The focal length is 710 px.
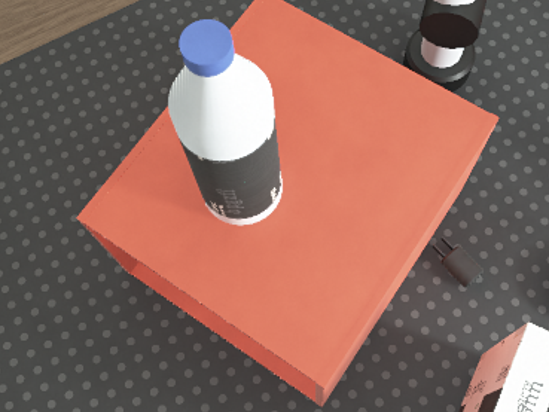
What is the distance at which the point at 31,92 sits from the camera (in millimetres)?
842

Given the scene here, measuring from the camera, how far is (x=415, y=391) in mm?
698

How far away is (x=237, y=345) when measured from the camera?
2.348 ft

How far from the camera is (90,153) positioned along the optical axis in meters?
0.809

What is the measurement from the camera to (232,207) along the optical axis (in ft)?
1.806

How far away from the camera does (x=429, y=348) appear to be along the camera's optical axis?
71.2 cm

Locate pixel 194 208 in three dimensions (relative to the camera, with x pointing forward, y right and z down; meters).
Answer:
(0.597, -0.067, 0.003)

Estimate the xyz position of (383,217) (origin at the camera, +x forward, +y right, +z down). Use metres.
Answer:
(0.585, 0.090, 0.010)

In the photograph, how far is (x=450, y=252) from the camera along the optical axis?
726mm

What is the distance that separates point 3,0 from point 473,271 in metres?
1.366

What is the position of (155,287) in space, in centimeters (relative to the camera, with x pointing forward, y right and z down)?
(74.2, -12.4, 8.6)

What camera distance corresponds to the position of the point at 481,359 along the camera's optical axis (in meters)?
0.699

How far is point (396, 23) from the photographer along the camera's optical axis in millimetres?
850
